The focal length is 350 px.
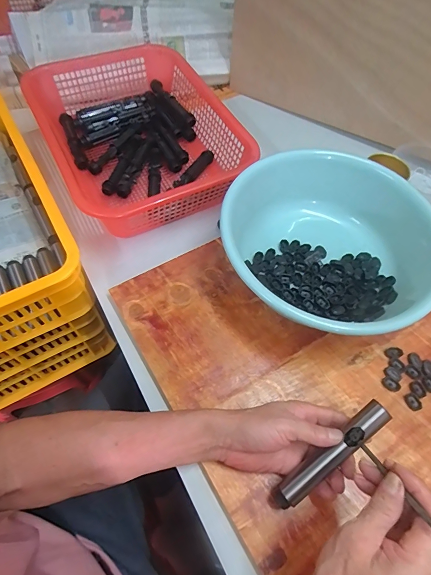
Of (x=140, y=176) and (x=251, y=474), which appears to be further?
(x=140, y=176)

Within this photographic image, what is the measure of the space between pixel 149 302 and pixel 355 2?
1.943 feet

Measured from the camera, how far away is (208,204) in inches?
23.35

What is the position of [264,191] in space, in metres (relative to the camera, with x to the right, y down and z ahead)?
(0.072, -0.142, 0.513)

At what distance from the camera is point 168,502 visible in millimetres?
808

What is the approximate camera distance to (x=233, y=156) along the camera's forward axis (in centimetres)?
65.1

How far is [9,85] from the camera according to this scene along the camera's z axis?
753 mm

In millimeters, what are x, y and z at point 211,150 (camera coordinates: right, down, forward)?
(-7, -263, 663)

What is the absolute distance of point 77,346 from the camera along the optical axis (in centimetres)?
64.5

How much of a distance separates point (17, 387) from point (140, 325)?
34.7 centimetres

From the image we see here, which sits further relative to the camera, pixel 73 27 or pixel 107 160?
pixel 73 27

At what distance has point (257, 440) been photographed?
1.182 ft

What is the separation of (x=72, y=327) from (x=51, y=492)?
0.29 meters

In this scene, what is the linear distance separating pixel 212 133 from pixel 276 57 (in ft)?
0.71

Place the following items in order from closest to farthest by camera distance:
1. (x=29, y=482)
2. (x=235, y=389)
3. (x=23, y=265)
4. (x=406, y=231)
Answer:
(x=29, y=482), (x=235, y=389), (x=406, y=231), (x=23, y=265)

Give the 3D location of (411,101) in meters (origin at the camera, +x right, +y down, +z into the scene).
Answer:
(0.352, -0.333, 0.621)

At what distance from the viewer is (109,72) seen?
667mm

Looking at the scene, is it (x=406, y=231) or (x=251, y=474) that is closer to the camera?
(x=251, y=474)

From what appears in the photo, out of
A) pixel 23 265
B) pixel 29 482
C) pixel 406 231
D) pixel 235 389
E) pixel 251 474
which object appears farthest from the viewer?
pixel 23 265

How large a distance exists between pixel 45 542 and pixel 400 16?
0.89m

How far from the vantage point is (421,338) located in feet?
1.62

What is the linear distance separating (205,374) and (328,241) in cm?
29.2

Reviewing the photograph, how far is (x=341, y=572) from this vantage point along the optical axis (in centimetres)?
26.5
